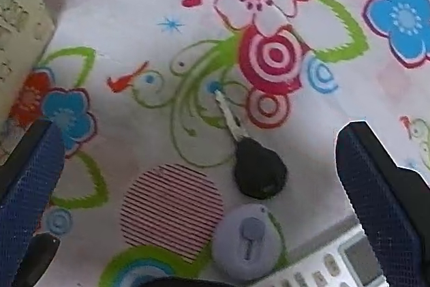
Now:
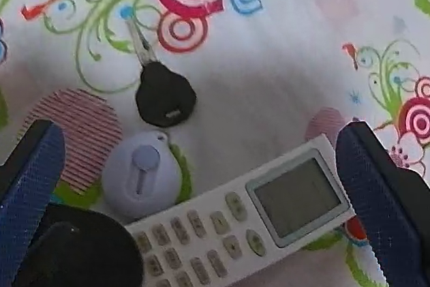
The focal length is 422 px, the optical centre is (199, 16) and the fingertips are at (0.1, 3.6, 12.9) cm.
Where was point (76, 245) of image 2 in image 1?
out of view
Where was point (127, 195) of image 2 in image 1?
[239, 263]
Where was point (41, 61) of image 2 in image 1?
[134, 136]
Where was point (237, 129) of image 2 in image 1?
[323, 197]
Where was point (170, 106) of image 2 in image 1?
[266, 180]
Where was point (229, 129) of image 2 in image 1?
[316, 197]
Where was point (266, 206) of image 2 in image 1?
[353, 262]
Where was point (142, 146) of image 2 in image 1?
[247, 218]
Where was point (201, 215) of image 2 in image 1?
[304, 275]
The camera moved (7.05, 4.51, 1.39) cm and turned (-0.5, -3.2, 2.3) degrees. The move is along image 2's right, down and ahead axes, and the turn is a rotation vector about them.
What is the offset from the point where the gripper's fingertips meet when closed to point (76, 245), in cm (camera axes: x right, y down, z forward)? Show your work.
Same point in image 1: out of view, so can't triangulate
Estimated depth ≈ 15.5 cm
Right of the camera ≈ -5.2 cm
Down from the camera ≈ 9.7 cm
From the fingertips = (right, down, depth) - fingertips = (-5.2, 9.7, 15.5) - (0.1, 3.6, 12.9) = (-5.3, 6.1, 2.6) cm
Is that point where the fingertips would close? no
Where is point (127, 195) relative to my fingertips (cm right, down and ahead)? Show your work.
Same point in image 1: (239, 263)
Lens distortion: too large to triangulate
Estimated depth ≈ 18.3 cm
Right of the camera ≈ -3.4 cm
Down from the camera ≈ 8.4 cm
From the fingertips = (right, down, depth) - fingertips = (-3.4, 8.4, 18.3) - (0.1, 3.6, 12.9) = (-3.5, 4.8, 5.4) cm
Is that point where the fingertips would close? no
